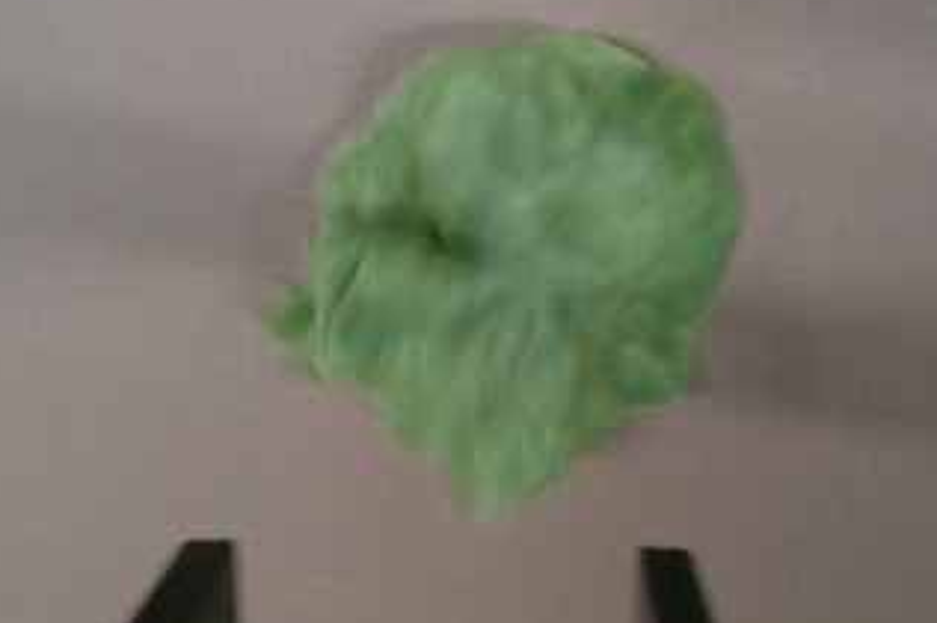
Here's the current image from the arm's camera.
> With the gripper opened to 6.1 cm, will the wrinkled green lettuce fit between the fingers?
no
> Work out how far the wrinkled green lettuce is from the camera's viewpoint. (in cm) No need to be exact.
The camera is 29 cm from the wrinkled green lettuce.
